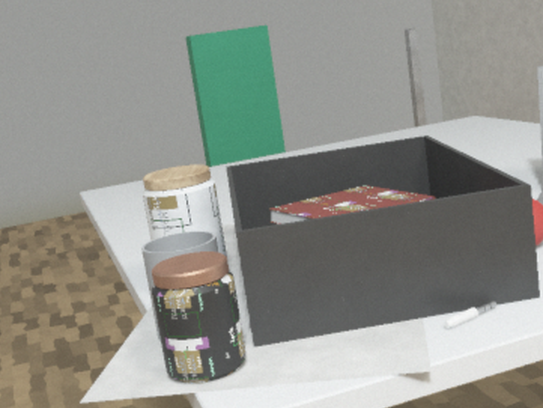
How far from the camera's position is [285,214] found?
99.6 cm

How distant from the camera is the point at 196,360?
759mm

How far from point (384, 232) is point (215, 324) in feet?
0.633

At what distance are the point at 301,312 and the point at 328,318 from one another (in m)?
0.029

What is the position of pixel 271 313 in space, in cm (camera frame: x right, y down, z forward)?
(0.1, 11.0, 82.9)

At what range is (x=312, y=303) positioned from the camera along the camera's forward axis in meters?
0.830

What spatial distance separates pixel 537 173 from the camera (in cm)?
139.8

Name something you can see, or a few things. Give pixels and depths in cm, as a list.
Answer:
- jar (197,316): 75.0 cm

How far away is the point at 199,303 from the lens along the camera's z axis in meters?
0.748

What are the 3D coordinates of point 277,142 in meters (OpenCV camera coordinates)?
(0.022, -0.212, 2.846)

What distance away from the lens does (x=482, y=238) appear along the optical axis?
0.830 m

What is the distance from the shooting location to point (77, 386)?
263.2cm

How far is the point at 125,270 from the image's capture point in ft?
3.901
